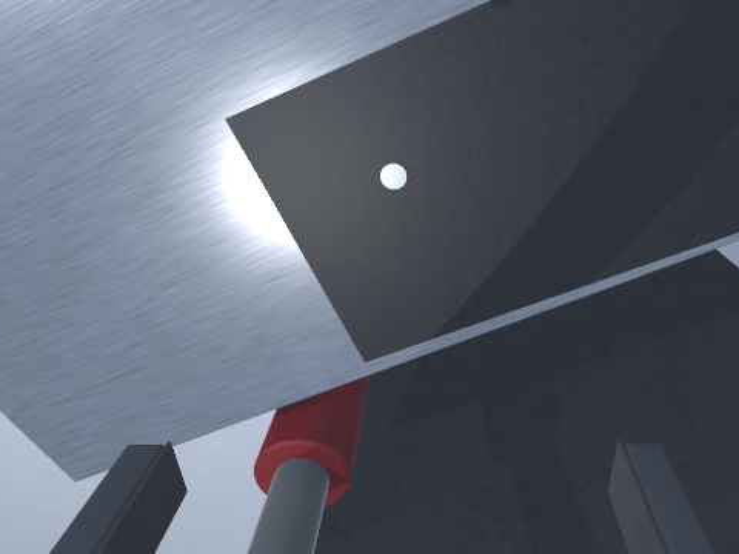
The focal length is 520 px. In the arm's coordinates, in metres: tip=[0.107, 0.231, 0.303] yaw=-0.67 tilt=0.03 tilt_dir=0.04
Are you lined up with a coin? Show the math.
Coin: pixel (393, 176)
Going straight down, the gripper lands at: (422, 145)
Error right in the image ~ -0.022 m
Error up in the image ~ -0.021 m
Image right, in the arm's axes = (cos(yaw), sin(yaw)) = (cos(-0.67), sin(-0.67)) = (0.784, -0.621)
Image up, in the arm's axes = (-sin(yaw), cos(yaw)) = (0.621, 0.784)
Move = error right * image right + error up * image up = -0.022 * (0.784, -0.621) + (-0.021) * (0.621, 0.784) = (-0.030, -0.003) m
New position = tip + move = (0.107, 0.231) + (-0.030, -0.003) = (0.077, 0.228) m
Length of the move = sqrt((-0.030)**2 + (-0.003)**2) = 0.030 m
Lined up (within 0.02 m)? 0.030 >= 0.02, so no
